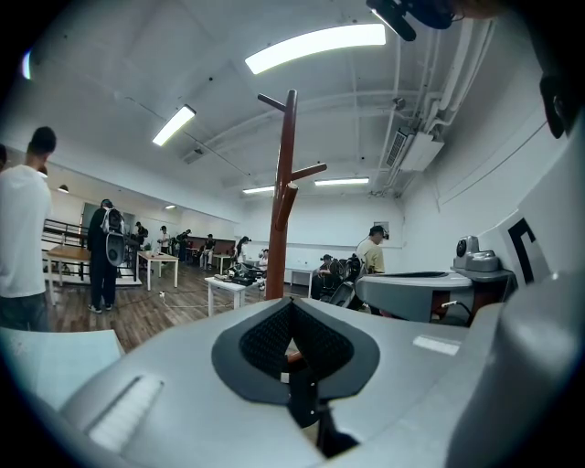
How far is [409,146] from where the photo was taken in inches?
61.03

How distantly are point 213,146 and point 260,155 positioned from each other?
1.11 m

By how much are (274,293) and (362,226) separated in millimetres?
4194

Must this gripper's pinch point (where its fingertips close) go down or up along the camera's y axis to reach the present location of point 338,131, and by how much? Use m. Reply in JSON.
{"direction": "up", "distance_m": 1.884}

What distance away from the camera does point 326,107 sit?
5.655ft

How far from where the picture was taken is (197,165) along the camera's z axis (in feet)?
10.83

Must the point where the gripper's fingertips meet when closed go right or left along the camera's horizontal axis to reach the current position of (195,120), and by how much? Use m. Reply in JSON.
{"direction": "left", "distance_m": 1.867}

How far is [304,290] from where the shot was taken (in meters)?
3.95

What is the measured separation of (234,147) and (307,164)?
176.8 centimetres

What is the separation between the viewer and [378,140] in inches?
84.04

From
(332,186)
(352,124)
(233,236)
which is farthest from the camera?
(233,236)

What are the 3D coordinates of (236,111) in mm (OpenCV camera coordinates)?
(-974, -2091, 1889)

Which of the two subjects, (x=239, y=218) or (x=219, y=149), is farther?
(x=239, y=218)

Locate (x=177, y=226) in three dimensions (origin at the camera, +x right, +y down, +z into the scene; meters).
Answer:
(-4.582, -0.168, 4.639)

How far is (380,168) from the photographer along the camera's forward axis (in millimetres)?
2701

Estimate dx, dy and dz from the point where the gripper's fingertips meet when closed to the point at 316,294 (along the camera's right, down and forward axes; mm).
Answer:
(617, 1557, 3120)

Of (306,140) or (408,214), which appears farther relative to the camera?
(408,214)

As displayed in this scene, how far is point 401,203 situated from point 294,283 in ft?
13.94

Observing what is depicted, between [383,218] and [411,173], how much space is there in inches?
60.31

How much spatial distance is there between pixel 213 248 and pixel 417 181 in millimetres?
6746

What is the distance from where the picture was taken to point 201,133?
7.406ft

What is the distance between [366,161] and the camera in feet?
9.08

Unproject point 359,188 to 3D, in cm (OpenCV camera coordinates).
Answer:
(197.8, -121.5, 369.0)

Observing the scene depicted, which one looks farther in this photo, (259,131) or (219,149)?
(219,149)

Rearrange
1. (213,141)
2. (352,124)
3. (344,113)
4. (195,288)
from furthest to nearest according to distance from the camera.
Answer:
(195,288)
(213,141)
(352,124)
(344,113)

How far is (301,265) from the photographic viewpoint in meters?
4.43

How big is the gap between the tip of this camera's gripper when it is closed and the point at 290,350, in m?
1.89
